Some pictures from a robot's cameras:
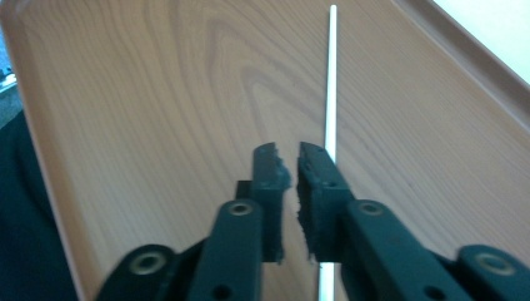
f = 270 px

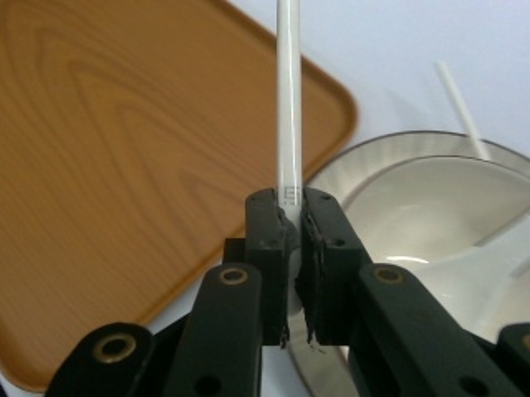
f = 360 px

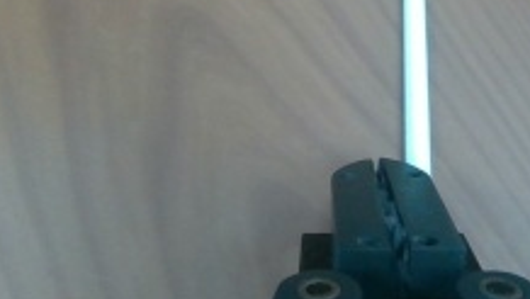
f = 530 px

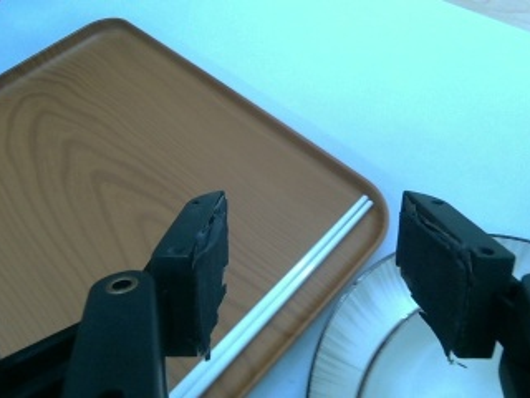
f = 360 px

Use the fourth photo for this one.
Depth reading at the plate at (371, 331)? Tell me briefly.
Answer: Maybe 191 mm.
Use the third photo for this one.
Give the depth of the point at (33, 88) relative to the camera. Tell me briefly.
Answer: About 135 mm from the camera.
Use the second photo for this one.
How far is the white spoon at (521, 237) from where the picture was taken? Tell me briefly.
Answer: Somewhere near 155 mm.
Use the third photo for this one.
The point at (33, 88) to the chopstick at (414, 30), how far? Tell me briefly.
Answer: 92 mm or so.
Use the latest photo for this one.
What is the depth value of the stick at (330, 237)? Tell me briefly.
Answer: Roughly 228 mm from the viewpoint.
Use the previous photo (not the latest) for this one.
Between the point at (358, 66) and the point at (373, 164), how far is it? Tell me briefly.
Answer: About 23 mm, straight-line.
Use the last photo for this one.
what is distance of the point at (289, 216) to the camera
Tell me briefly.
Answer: Around 244 mm.
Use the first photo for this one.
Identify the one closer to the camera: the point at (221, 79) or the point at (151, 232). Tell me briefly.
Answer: The point at (151, 232), by the look of it.
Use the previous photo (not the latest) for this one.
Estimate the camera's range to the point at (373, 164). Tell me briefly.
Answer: Looks like 113 mm.
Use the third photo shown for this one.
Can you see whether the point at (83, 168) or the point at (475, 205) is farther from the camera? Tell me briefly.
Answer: The point at (83, 168), I'd say.
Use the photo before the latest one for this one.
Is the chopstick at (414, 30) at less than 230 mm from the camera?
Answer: Yes
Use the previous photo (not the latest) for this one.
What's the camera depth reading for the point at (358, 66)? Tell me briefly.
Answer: About 120 mm.
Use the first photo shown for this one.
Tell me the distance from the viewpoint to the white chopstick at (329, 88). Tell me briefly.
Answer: Roughly 173 mm from the viewpoint.
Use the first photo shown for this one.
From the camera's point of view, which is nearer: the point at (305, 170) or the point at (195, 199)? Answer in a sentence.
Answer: I'd say the point at (305, 170).
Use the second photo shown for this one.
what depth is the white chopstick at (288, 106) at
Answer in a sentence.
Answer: It's roughly 96 mm from the lens.
